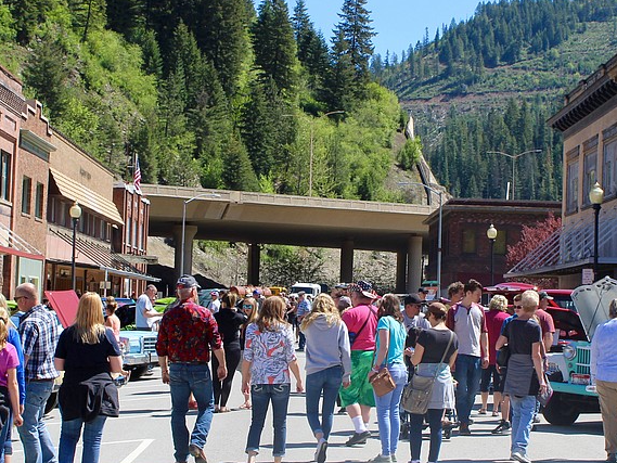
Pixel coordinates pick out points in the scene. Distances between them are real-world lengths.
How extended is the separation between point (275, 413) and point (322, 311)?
1234 millimetres

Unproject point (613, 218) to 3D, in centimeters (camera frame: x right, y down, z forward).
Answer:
(1118, -48, 4355)

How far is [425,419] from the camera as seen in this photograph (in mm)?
14149

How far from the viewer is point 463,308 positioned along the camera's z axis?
1519 centimetres

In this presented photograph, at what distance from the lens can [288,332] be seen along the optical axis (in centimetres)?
1239

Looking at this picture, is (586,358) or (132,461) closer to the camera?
(132,461)

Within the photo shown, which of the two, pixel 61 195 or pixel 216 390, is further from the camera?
pixel 61 195

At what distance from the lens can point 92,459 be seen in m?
10.7

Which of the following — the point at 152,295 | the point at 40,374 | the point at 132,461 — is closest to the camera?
the point at 40,374

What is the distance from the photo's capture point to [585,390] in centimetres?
1729

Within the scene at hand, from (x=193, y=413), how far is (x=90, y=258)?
34.7m

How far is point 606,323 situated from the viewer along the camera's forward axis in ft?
44.7

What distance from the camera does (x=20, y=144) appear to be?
42418 mm

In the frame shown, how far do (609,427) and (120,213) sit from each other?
55427 millimetres

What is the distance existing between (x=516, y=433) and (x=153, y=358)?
1478 centimetres

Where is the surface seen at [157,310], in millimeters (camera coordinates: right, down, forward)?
(-4187, 2200, 33321)

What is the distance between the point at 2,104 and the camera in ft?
131

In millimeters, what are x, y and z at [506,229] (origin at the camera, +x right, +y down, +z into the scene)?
(13104, -143, 78521)

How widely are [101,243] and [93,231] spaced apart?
110 centimetres

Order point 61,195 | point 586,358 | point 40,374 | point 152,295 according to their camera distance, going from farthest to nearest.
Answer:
point 61,195
point 152,295
point 586,358
point 40,374

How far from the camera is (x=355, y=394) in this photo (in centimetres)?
1522

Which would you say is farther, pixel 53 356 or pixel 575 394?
pixel 575 394

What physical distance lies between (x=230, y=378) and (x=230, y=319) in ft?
3.80
